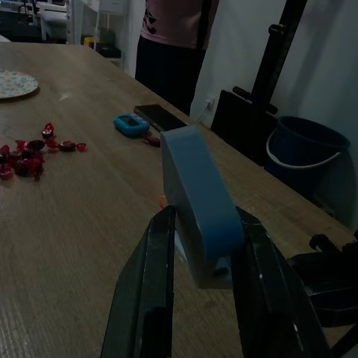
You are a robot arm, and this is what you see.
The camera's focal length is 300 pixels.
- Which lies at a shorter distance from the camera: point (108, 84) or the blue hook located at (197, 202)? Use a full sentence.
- Comparing point (108, 84) and the blue hook located at (197, 202), the smaller distance from the camera belongs to the blue hook located at (197, 202).
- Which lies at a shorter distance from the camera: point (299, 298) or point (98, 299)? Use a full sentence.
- Comparing point (299, 298) and point (98, 299), the smaller distance from the camera belongs to point (299, 298).
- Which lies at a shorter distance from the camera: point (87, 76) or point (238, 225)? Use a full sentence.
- Comparing point (87, 76) and point (238, 225), the smaller distance from the camera belongs to point (238, 225).
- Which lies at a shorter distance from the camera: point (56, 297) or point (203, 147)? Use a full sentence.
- Comparing point (56, 297) and point (203, 147), the smaller distance from the camera belongs to point (203, 147).
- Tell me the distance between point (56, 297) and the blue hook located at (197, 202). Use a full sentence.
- The straight-line distance between point (56, 297) and the blue hook located at (197, 202) is 25.1 centimeters.
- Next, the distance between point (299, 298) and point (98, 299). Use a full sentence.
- The distance from point (299, 298) to point (98, 299) is 25.5 centimeters.
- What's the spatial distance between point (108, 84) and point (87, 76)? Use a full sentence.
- Measured in 3D, the distance from point (108, 84) to point (87, 76) is 7.3 centimeters.
